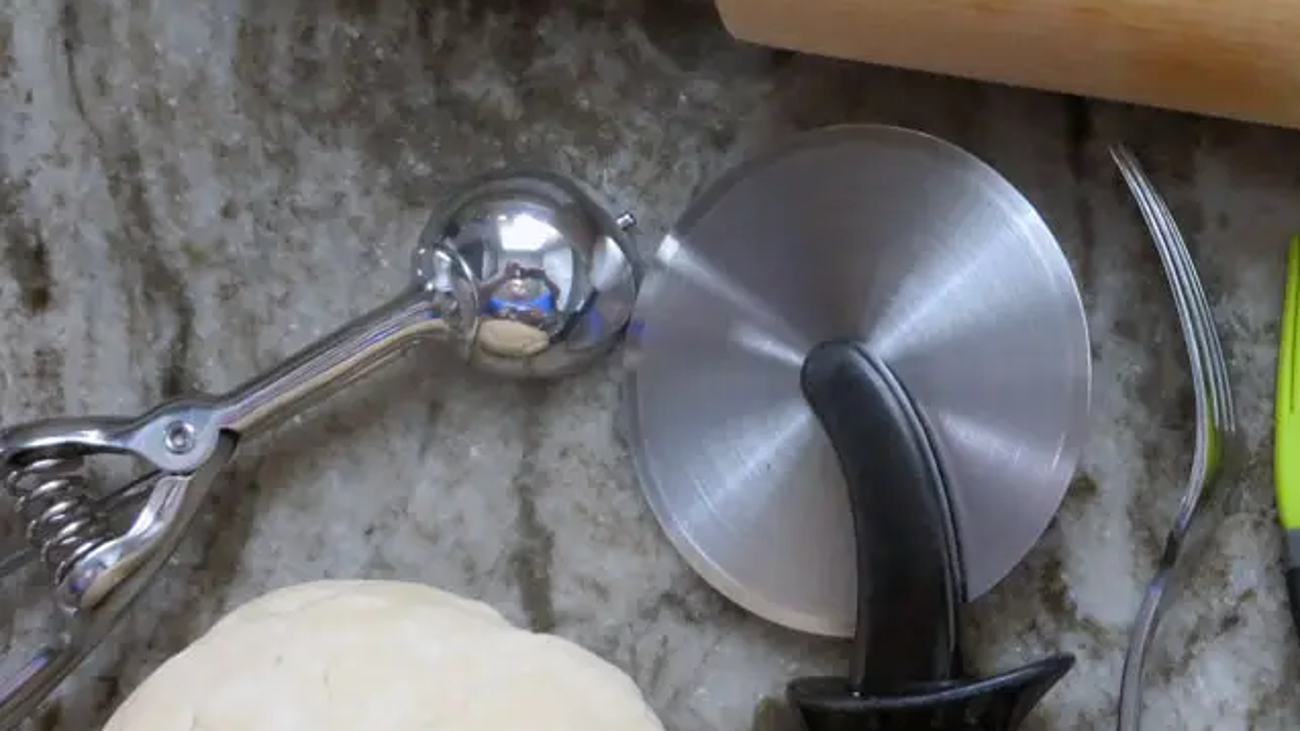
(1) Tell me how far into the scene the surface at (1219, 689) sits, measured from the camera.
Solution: 52.8 centimetres
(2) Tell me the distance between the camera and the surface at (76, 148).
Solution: 54.9 centimetres
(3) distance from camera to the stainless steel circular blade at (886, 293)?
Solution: 52.6 centimetres
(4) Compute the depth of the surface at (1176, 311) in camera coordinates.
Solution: 53.1 centimetres
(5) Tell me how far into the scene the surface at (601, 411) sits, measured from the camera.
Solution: 54.2 centimetres
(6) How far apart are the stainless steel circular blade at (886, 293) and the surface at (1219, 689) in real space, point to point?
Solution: 10.3 centimetres
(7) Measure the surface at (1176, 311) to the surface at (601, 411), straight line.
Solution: 12.0 centimetres
